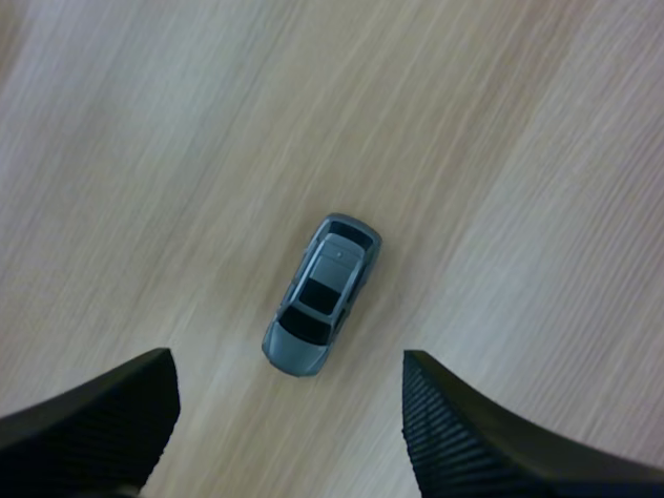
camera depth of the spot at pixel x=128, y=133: 16.8 centimetres
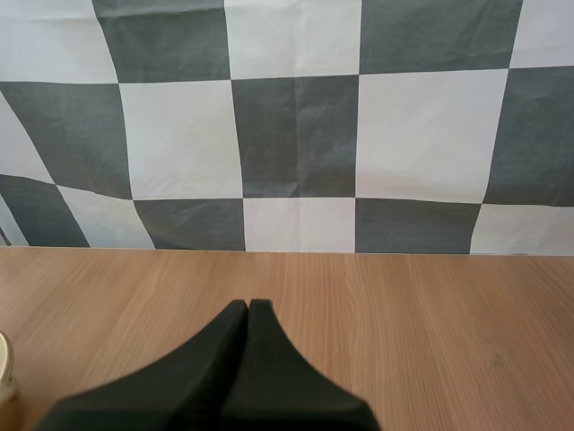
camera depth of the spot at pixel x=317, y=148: 44.3 centimetres
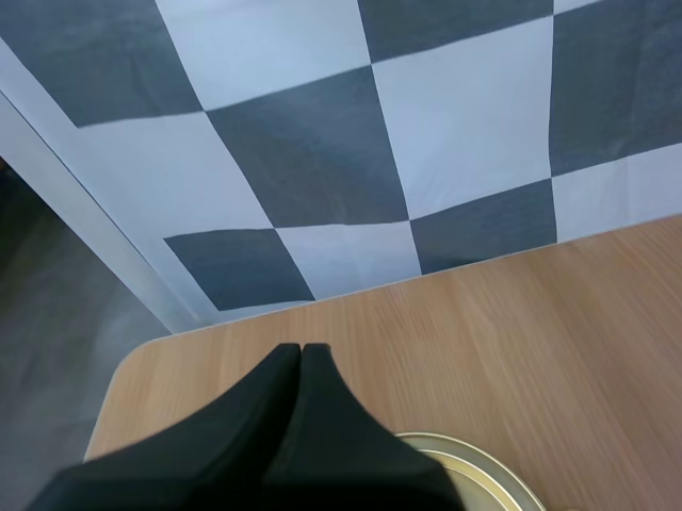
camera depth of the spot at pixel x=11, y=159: 41.4 centimetres
